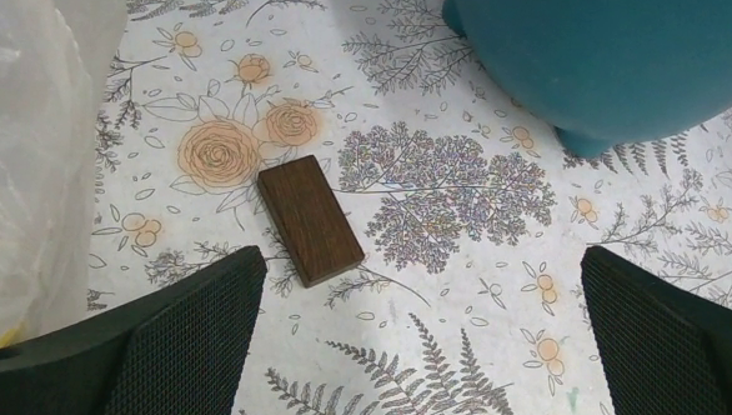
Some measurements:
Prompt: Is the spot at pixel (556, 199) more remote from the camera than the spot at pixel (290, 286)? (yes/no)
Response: yes

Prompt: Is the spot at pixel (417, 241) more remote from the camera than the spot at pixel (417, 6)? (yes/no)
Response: no

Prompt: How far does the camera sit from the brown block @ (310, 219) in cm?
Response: 26.2

